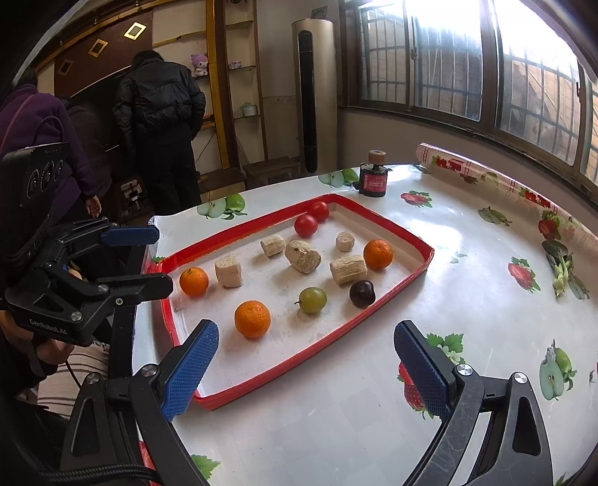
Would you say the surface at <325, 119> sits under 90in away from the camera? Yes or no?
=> yes
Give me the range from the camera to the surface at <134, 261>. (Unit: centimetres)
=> ~31.1cm
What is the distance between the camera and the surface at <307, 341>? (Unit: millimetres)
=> ~205mm
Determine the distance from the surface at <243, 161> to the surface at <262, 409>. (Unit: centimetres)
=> ~216.5cm
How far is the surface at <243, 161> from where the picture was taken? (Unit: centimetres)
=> ~198.2cm
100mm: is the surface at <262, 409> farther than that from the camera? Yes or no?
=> yes
